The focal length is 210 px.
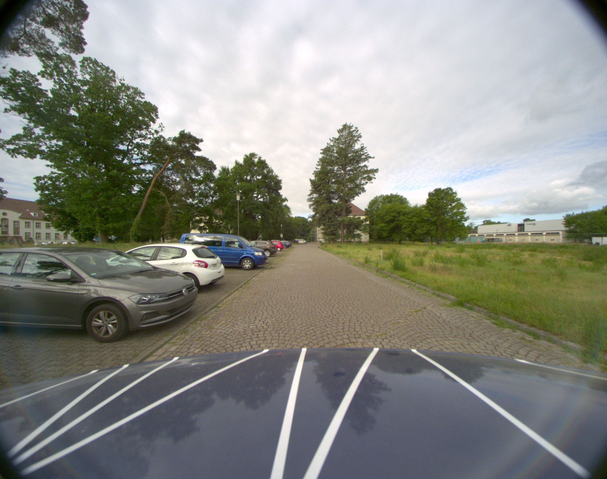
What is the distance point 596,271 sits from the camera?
9.19 m

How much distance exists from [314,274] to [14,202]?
122 meters

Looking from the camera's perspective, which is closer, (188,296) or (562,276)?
(188,296)

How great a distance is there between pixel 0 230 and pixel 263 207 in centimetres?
8570

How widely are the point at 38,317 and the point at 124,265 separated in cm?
154

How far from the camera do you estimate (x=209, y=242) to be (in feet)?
38.1

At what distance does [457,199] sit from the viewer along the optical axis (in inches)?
1633

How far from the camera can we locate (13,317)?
10.6 feet

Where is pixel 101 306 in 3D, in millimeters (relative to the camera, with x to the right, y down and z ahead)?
(-3089, 989, 3236)

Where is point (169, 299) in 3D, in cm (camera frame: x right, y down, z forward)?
(-234, 99, 369)

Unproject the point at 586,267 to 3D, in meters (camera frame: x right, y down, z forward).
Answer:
(13.78, 1.25, 10.42)

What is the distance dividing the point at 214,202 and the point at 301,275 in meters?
46.9

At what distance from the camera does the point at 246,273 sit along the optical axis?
11.1 meters

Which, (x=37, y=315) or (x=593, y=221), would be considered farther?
(x=593, y=221)

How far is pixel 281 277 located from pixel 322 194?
47.6 m

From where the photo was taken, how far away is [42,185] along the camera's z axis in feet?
152

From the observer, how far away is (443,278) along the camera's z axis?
8353 mm

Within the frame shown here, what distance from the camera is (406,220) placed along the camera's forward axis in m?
51.1

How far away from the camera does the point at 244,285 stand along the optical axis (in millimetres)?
8281

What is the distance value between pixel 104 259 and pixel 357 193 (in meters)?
54.6

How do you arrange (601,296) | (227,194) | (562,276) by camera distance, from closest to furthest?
1. (601,296)
2. (562,276)
3. (227,194)

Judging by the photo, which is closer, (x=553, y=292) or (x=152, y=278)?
(x=152, y=278)

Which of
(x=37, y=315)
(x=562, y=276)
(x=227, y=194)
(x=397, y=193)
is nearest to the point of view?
(x=37, y=315)
